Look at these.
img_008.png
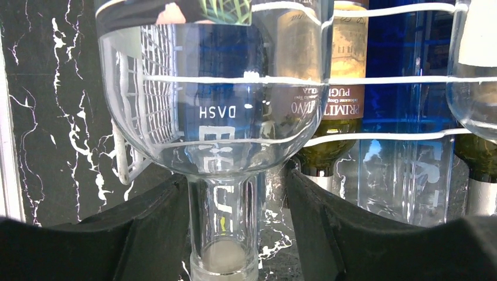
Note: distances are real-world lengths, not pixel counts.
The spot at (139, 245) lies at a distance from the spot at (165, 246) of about 2.4 cm.
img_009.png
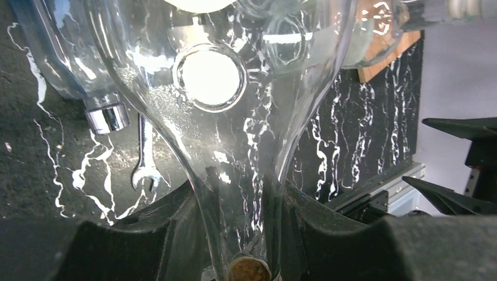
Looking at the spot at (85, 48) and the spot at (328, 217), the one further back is the spot at (85, 48).
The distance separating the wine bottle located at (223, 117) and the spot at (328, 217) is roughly 4.9 cm.
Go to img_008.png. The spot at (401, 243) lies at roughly 4.5 cm from the camera.
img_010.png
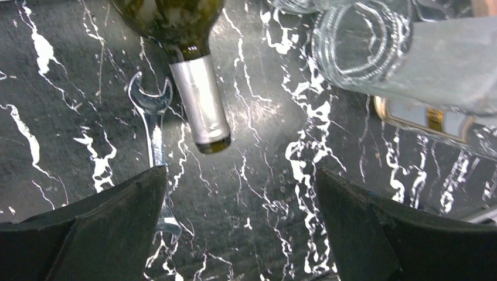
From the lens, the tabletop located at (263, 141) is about 26.2 cm away.
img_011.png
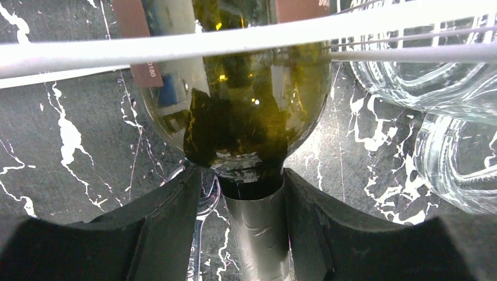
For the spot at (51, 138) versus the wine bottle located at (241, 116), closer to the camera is the wine bottle located at (241, 116).
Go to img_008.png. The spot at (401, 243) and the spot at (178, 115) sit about 7.2 cm from each other.
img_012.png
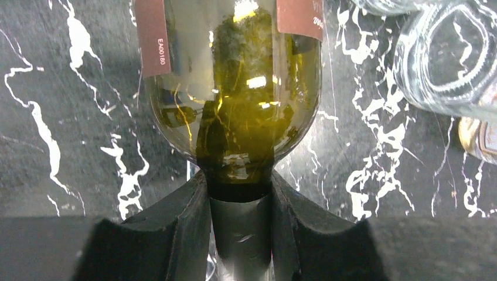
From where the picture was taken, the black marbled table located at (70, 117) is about 16.0 cm away.
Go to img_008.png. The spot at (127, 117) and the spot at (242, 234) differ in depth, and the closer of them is the spot at (127, 117).
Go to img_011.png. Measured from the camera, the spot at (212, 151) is 9.0 cm away.
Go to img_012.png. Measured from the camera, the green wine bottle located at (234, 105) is 9.4 cm away.
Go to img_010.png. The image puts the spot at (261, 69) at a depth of 23.5 cm.
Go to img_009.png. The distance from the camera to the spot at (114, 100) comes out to 22.1 cm.
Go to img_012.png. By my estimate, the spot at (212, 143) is 10.1 cm from the camera.
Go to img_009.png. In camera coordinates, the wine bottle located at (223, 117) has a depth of 9.3 cm.
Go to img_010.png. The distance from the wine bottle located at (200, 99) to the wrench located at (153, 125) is 7.2 cm.
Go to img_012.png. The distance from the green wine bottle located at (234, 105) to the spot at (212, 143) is 1.8 cm.
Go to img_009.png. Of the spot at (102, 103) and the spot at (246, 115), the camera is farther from the spot at (102, 103).
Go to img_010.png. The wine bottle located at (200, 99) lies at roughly 17.1 cm from the camera.
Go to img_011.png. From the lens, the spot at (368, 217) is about 7.7 cm away.
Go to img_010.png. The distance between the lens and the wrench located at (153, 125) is 22.2 cm.
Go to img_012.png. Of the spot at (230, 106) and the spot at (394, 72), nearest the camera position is the spot at (230, 106).
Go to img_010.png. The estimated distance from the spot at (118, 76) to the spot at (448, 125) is 27.6 cm.
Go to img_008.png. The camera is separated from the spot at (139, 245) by 7.1 cm.
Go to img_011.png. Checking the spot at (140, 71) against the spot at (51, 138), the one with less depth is the spot at (140, 71).
